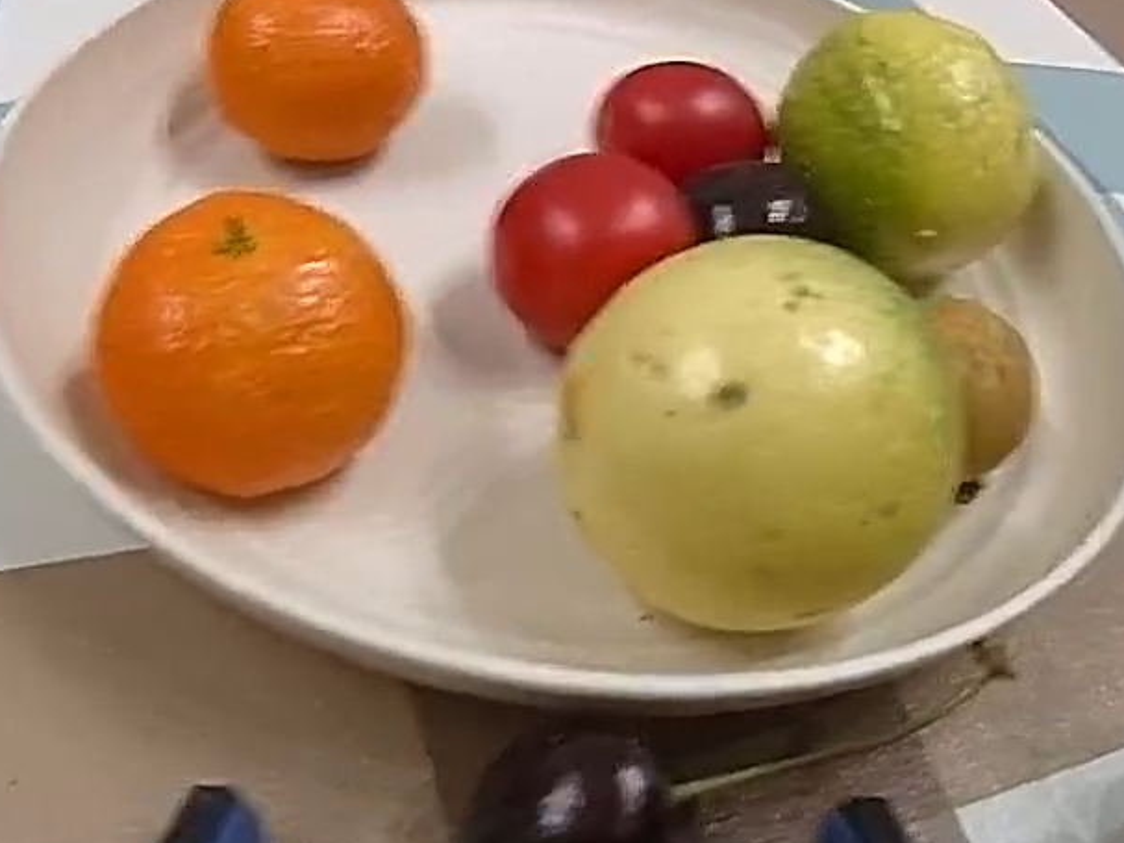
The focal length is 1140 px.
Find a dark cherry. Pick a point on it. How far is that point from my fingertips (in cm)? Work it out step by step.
Where the fingertips would meet: at (534, 817), depth: about 13.1 cm
Dark cherry: at (576, 817), depth: about 13.6 cm
Ahead = object depth - fingertip depth = 13.6 - 13.1 = 0.5 cm
Right of the fingertips: about 0.5 cm
Down from the fingertips: about 0.2 cm
Straight-line distance = sqrt(ahead^2 + right^2 + down^2) = sqrt(0.5^2 + 0.5^2 + 0.2^2) = 0.7 cm
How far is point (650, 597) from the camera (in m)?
0.167
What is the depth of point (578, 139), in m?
0.263
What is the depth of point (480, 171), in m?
0.252
